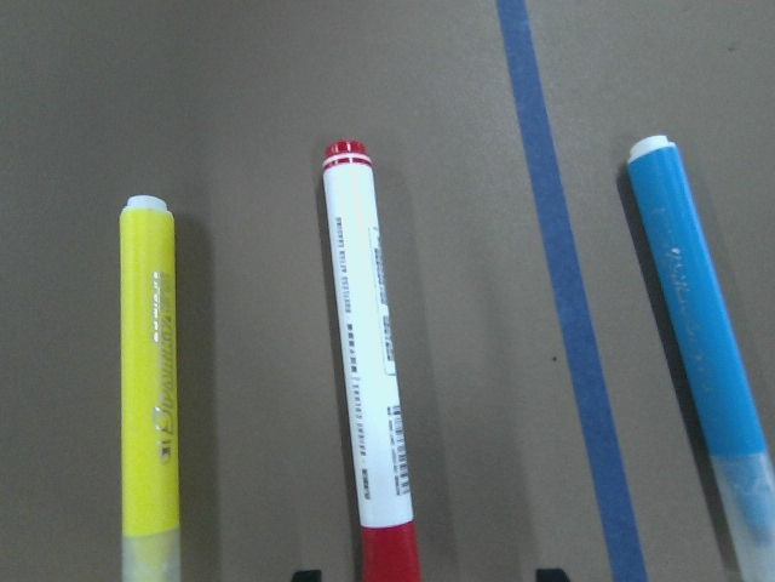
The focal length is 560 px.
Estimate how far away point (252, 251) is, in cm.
18.2
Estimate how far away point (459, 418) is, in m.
0.17
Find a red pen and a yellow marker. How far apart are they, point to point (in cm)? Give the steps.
Red pen: at (369, 377), depth: about 16.1 cm
Yellow marker: at (149, 377), depth: about 16.2 cm
Offset in the image plane: about 6.3 cm
Depth offset = 16.2 - 16.1 = 0.1 cm
Straight-line distance = sqrt(offset in the image plane^2 + depth offset^2) = sqrt(6.3^2 + 0.1^2) = 6.3 cm
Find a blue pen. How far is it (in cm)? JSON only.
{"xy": [709, 352], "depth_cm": 16.2}
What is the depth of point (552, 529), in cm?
16.6
